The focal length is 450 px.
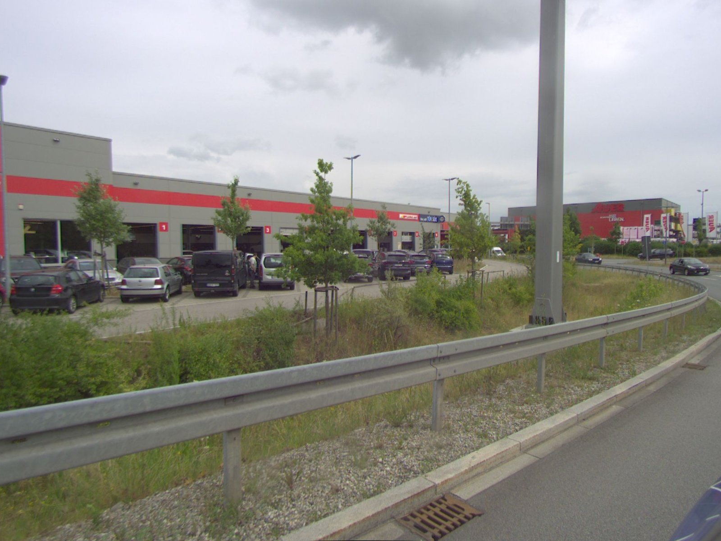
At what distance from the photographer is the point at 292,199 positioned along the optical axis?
44.9m

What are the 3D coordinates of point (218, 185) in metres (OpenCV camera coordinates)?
(-12.27, -7.05, 38.72)

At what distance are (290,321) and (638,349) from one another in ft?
32.3

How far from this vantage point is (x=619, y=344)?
8.71 m

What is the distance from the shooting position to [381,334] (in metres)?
15.6

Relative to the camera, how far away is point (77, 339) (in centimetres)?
922

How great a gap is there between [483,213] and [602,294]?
17.1 m

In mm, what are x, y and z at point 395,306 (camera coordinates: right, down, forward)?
(1314, 1272, 16561)

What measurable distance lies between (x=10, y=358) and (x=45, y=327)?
134 centimetres

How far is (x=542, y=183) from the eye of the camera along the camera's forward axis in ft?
28.3

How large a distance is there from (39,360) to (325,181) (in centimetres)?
901

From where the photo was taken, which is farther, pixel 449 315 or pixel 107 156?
pixel 107 156

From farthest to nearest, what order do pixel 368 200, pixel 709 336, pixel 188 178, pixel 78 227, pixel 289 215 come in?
pixel 368 200, pixel 289 215, pixel 188 178, pixel 78 227, pixel 709 336

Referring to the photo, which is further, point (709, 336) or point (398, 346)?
point (398, 346)

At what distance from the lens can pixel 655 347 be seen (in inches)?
317

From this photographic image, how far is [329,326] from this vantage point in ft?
47.8

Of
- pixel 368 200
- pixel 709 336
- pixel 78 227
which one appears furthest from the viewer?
pixel 368 200

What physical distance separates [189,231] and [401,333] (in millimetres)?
31324

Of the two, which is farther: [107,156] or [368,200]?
[368,200]

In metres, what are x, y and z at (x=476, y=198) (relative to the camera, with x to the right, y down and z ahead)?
(5.66, -3.39, 21.77)

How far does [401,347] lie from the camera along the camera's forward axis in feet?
53.3

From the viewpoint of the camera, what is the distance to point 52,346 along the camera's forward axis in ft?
28.1

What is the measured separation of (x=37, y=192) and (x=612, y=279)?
41645mm
